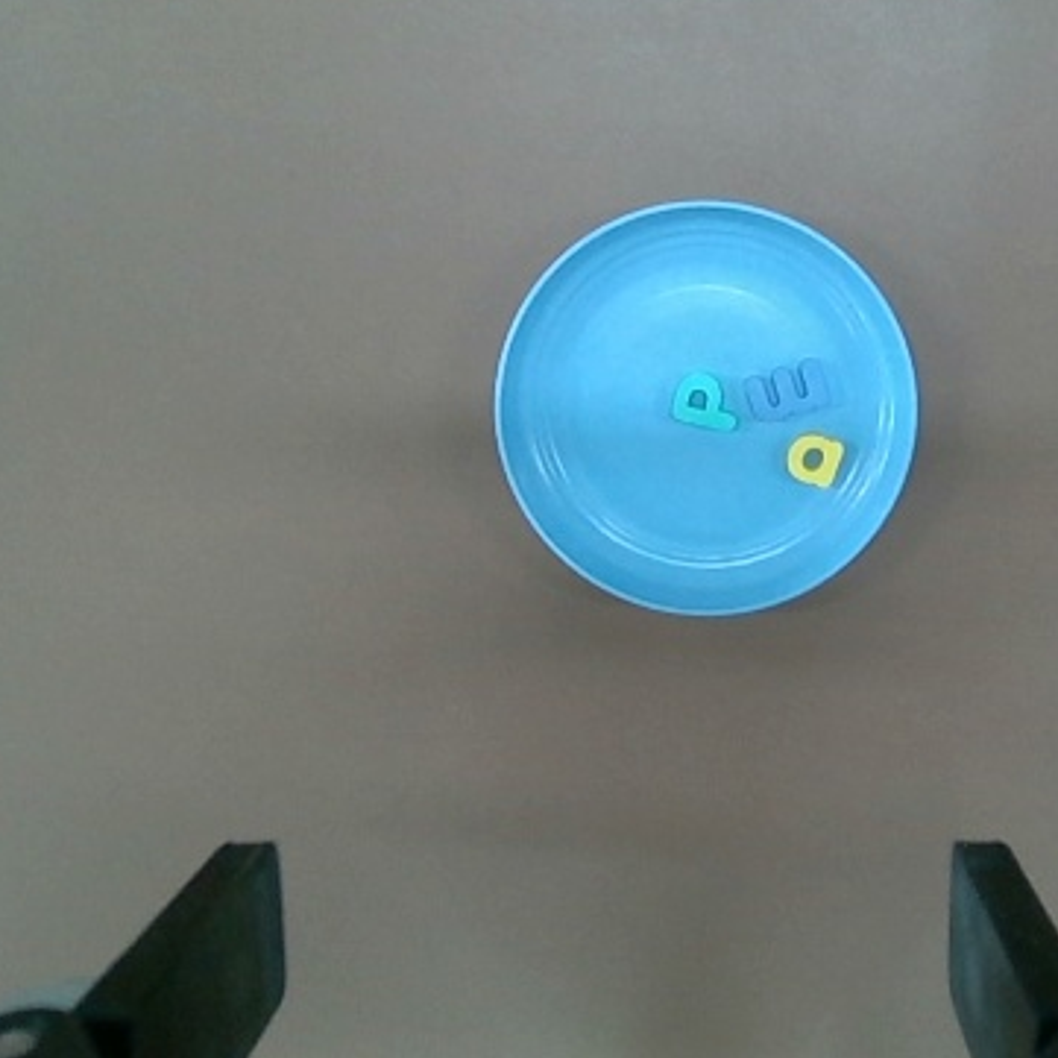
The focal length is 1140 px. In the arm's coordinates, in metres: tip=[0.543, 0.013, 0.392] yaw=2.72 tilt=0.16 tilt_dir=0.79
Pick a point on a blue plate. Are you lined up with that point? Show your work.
Blue plate: pixel (704, 388)
Going straight down, the gripper lands at: (715, 373)
Offset right in the image ≈ -0.005 m
Offset up in the image ≈ -0.007 m
Image right, in the arm's axes = (cos(yaw), sin(yaw)) = (cos(2.72), sin(2.72)) = (-0.912, 0.409)
Image up, in the arm's axes = (-sin(yaw), cos(yaw)) = (-0.409, -0.912)
Move = offset right × image right + offset up × image up = -0.005 × (-0.912, 0.409) + (-0.007) × (-0.409, -0.912) = (0.007, 0.004) m
New position = tip + move = (0.543, 0.013) + (0.007, 0.004) = (0.550, 0.017) m
Distance to move = √(0.007² + 0.004²) = 0.008 m
Lined up (within 0.02 m)? 0.008 < 0.02, so yes
